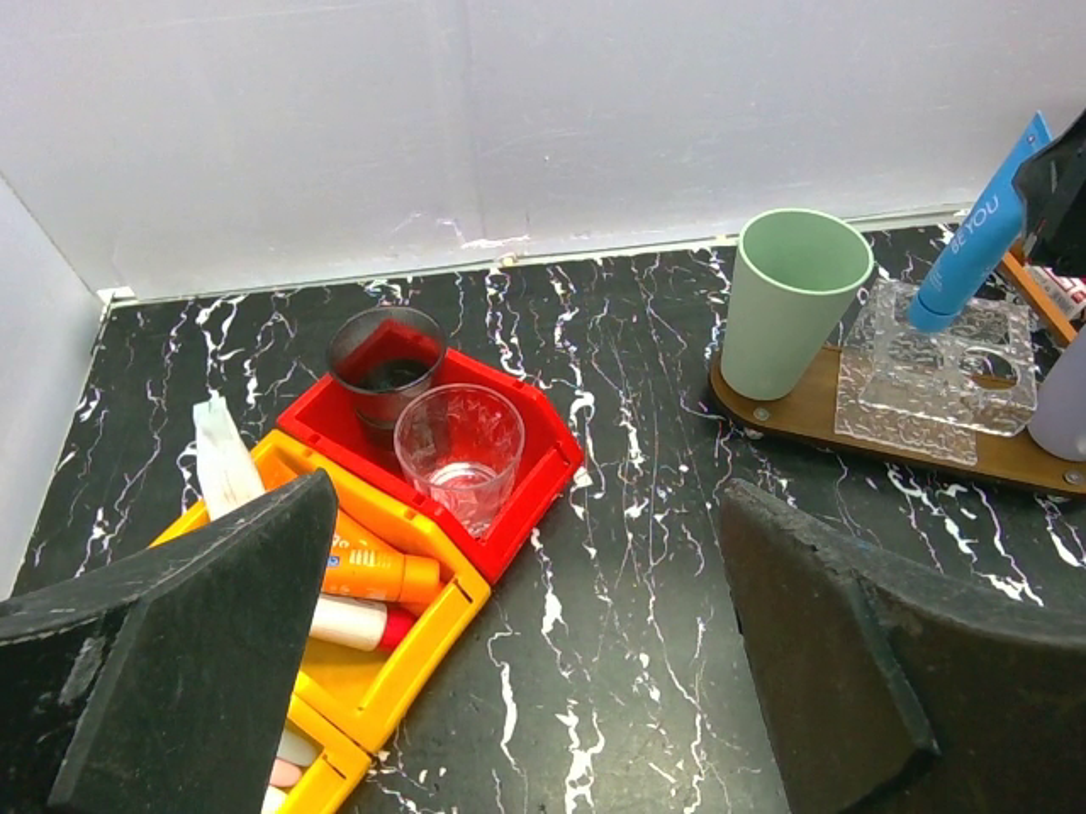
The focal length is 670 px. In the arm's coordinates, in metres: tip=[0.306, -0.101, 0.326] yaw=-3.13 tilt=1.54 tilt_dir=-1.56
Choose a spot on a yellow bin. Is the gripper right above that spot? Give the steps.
Yellow bin: pixel (416, 636)
Going straight down, the gripper lands at: (530, 767)
Offset right in the picture ≈ -0.069 m
Offset up in the picture ≈ 0.063 m
Picture right, in the arm's axes = (cos(yaw), sin(yaw)) = (cos(-3.13), sin(-3.13)) = (-1.000, -0.012)
Picture up, in the arm's axes = (-sin(yaw), cos(yaw)) = (0.012, -1.000)
Move = offset right × picture right + offset up × picture up = -0.069 × (-1.000, -0.012) + 0.063 × (0.012, -1.000) = (0.070, -0.062) m
Target = tip + move = (0.306, -0.101) + (0.070, -0.062) = (0.376, -0.163) m
Distance to move = √(0.070² + (-0.062)²) = 0.094 m
Lined up (within 0.02 m)? 0.094 ≥ 0.02, so no
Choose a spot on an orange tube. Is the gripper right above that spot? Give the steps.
Orange tube: pixel (365, 568)
Going straight down, the gripper lands at: (530, 767)
Offset right in the picture ≈ -0.099 m
Offset up in the picture ≈ 0.094 m
Picture right, in the arm's axes = (cos(yaw), sin(yaw)) = (cos(-3.13), sin(-3.13)) = (-1.000, -0.012)
Picture up, in the arm's axes = (-sin(yaw), cos(yaw)) = (0.012, -1.000)
Move = offset right × picture right + offset up × picture up = -0.099 × (-1.000, -0.012) + 0.094 × (0.012, -1.000) = (0.100, -0.093) m
Target = tip + move = (0.306, -0.101) + (0.100, -0.093) = (0.406, -0.194) m
Distance to move = √(0.100² + (-0.093)²) = 0.137 m
Lined up (within 0.02 m)? 0.137 ≥ 0.02, so no
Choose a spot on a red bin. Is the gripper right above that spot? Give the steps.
Red bin: pixel (530, 484)
Going straight down, the gripper lands at: (530, 767)
Offset right in the picture ≈ -0.001 m
Offset up in the picture ≈ 0.168 m
Picture right, in the arm's axes = (cos(yaw), sin(yaw)) = (cos(-3.13), sin(-3.13)) = (-1.000, -0.012)
Picture up, in the arm's axes = (-sin(yaw), cos(yaw)) = (0.012, -1.000)
Move = offset right × picture right + offset up × picture up = -0.001 × (-1.000, -0.012) + 0.168 × (0.012, -1.000) = (0.003, -0.168) m
Target = tip + move = (0.306, -0.101) + (0.003, -0.168) = (0.309, -0.269) m
Distance to move = √(0.003² + (-0.168)²) = 0.168 m
Lined up (within 0.02 m)? 0.168 ≥ 0.02, so no
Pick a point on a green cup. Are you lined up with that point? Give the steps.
Green cup: pixel (798, 301)
Going straight down, the gripper lands at: (530, 767)
Offset right in the picture ≈ 0.168 m
Offset up in the picture ≈ 0.239 m
Picture right, in the arm's axes = (cos(yaw), sin(yaw)) = (cos(-3.13), sin(-3.13)) = (-1.000, -0.012)
Picture up, in the arm's axes = (-sin(yaw), cos(yaw)) = (0.012, -1.000)
Move = offset right × picture right + offset up × picture up = 0.168 × (-1.000, -0.012) + 0.239 × (0.012, -1.000) = (-0.165, -0.241) m
Target = tip + move = (0.306, -0.101) + (-0.165, -0.241) = (0.141, -0.342) m
Distance to move = √((-0.165)² + (-0.241)²) = 0.292 m
Lined up (within 0.02 m)? 0.292 ≥ 0.02, so no
